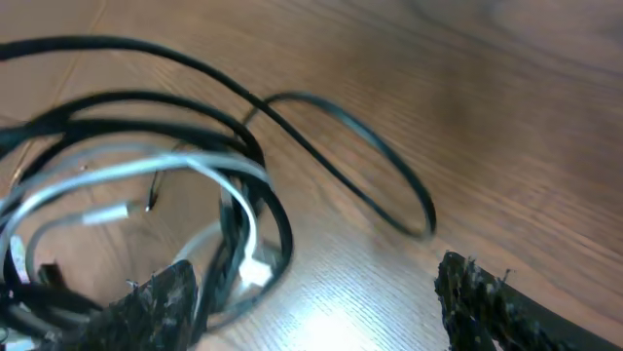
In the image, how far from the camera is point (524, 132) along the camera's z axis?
0.853 ft

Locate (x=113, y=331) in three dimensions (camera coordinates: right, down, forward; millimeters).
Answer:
(-37, 30, 59)

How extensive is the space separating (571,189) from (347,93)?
22.0cm

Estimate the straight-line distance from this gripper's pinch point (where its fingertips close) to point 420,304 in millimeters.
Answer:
212

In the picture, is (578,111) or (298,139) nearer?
(578,111)

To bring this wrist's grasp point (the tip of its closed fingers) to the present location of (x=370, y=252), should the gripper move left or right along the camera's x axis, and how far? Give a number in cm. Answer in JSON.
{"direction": "right", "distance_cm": 5.9}

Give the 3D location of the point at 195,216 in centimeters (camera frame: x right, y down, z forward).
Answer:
(-15.4, 5.8, 42.7)

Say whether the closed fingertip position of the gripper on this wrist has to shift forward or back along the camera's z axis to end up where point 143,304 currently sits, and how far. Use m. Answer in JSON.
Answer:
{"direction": "back", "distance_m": 0.026}

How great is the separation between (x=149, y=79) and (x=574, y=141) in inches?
23.87

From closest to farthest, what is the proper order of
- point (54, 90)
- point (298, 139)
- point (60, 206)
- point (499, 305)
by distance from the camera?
1. point (499, 305)
2. point (298, 139)
3. point (60, 206)
4. point (54, 90)

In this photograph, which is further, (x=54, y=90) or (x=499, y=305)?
(x=54, y=90)

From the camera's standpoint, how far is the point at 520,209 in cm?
24.9

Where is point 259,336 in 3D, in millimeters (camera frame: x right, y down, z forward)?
(-53, 174, 337)

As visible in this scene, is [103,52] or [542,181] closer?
[542,181]

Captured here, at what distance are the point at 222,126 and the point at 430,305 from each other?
0.33 meters

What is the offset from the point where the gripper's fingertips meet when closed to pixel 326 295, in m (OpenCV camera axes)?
(0.018, 0.085, 0.216)

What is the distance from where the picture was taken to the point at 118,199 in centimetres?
52.8

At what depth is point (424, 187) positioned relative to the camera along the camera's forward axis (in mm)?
289

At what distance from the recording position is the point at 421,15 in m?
0.33

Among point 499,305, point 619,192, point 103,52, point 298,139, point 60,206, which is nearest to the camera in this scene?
point 499,305

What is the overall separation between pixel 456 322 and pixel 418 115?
0.25 m

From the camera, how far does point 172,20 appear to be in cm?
57.4

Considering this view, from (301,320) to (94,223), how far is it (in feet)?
1.43

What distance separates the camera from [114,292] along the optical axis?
478mm

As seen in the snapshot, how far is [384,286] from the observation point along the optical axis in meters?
0.29

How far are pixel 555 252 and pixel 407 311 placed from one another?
0.12 meters

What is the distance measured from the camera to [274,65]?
0.42 meters
